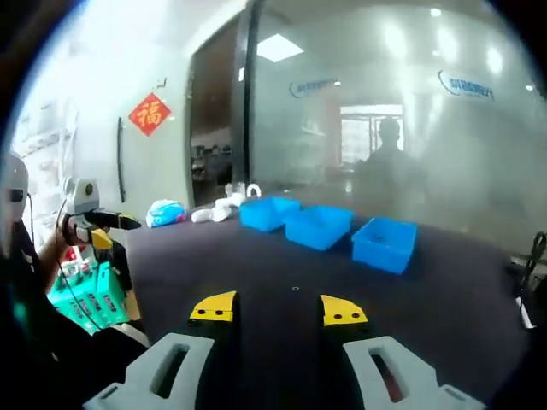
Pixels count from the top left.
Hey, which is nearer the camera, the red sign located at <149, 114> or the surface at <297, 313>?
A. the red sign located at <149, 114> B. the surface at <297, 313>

B

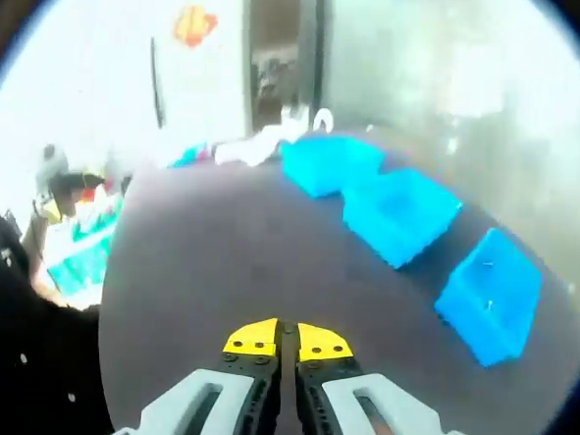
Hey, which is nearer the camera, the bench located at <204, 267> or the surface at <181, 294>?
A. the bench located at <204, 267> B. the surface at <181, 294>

B

